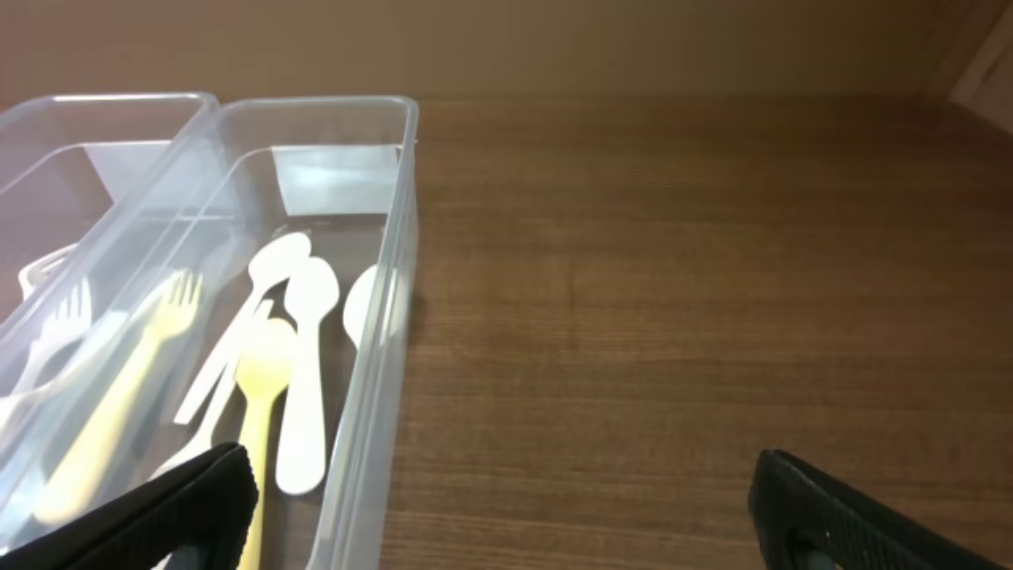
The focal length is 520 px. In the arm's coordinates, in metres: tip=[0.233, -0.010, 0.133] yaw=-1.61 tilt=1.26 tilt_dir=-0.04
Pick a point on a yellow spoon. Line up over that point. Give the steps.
Yellow spoon: pixel (265, 366)
Going straight down, the gripper lands: below the picture
Gap right in the picture ≈ -0.131 m
Gap up in the picture ≈ 0.132 m
Picture right, in the arm's axes = (cos(yaw), sin(yaw)) = (cos(-1.61), sin(-1.61)) = (-0.039, -0.999)
Picture up, in the arm's axes = (-sin(yaw), cos(yaw)) = (0.999, -0.039)
Move = gap right × picture right + gap up × picture up = -0.131 × (-0.039, -0.999) + 0.132 × (0.999, -0.039) = (0.137, 0.126) m
New position = tip + move = (0.233, -0.010) + (0.137, 0.126) = (0.370, 0.116) m
Length of the move = √(0.137² + 0.126²) = 0.186 m
Lined up before the move (within 0.02 m)? 0.186 ≥ 0.02, so no
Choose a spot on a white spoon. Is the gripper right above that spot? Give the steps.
White spoon: pixel (311, 293)
Going straight down, the gripper lands: below the picture
Gap right in the picture ≈ -0.122 m
Gap up in the picture ≈ 0.189 m
Picture right, in the arm's axes = (cos(yaw), sin(yaw)) = (cos(-1.61), sin(-1.61)) = (-0.039, -0.999)
Picture up, in the arm's axes = (-sin(yaw), cos(yaw)) = (0.999, -0.039)
Move = gap right × picture right + gap up × picture up = -0.122 × (-0.039, -0.999) + 0.189 × (0.999, -0.039) = (0.194, 0.115) m
New position = tip + move = (0.233, -0.010) + (0.194, 0.115) = (0.427, 0.105) m
Length of the move = √(0.194² + 0.115²) = 0.226 m
Lined up (within 0.02 m)? 0.226 ≥ 0.02, so no
